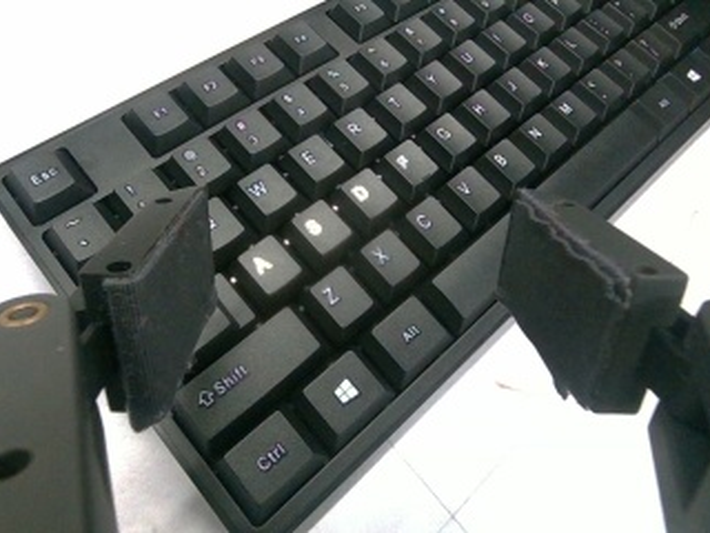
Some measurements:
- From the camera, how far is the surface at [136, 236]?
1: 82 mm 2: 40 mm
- 1
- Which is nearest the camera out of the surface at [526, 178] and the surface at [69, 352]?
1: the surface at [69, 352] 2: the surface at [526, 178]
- 1
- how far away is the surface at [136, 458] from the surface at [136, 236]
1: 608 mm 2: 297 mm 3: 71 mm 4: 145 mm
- 3
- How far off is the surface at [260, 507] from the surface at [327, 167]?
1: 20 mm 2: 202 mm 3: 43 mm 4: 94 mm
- 4
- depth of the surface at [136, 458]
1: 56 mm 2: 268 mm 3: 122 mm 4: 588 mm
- 3
